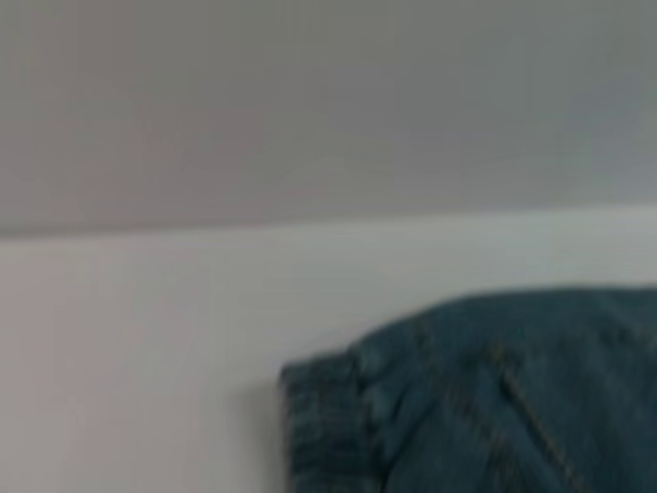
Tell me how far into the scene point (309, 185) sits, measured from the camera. 45.2 cm
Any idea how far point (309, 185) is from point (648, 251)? 25.0 cm
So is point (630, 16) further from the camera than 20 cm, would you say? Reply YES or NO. YES
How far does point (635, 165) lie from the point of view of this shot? 51.6 cm
